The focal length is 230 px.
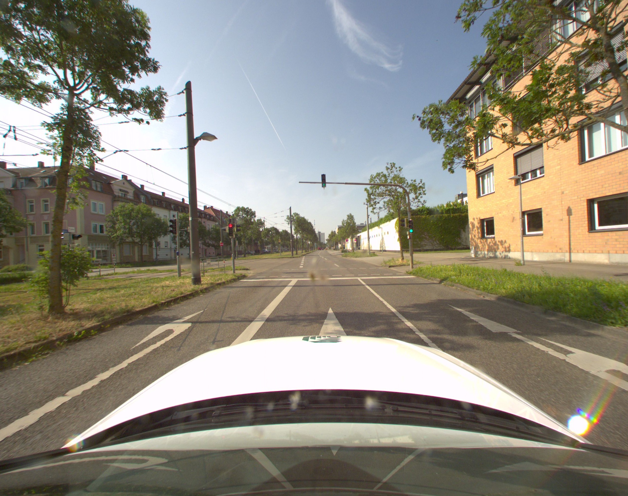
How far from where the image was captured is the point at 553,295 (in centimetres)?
526

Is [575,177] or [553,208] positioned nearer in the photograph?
[575,177]

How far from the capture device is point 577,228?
457 inches

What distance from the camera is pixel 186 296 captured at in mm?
7455

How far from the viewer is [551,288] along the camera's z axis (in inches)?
235

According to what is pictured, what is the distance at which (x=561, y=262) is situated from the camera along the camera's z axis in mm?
12203

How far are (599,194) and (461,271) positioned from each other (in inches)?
287

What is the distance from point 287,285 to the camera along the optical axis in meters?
9.85

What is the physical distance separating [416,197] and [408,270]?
622cm

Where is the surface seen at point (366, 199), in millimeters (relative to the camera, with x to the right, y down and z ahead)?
(3809, -3704, 18618)

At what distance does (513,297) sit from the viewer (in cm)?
595

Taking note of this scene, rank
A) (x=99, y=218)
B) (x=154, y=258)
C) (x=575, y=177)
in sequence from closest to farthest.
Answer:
(x=575, y=177) < (x=99, y=218) < (x=154, y=258)

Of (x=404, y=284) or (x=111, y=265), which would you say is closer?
(x=404, y=284)

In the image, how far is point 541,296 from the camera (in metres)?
5.37

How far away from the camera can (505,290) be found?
6352 millimetres

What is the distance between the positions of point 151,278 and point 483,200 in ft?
76.3

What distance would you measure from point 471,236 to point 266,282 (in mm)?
18065

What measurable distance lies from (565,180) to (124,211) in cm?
4774

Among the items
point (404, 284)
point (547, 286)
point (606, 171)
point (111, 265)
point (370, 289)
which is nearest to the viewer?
point (547, 286)

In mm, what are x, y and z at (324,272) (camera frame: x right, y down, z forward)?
(401, 1603, 14601)

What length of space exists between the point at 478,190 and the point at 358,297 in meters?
17.6

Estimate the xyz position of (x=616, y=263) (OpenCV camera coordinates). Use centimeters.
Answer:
(1286, 72, 1015)

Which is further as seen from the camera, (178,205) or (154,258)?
(178,205)
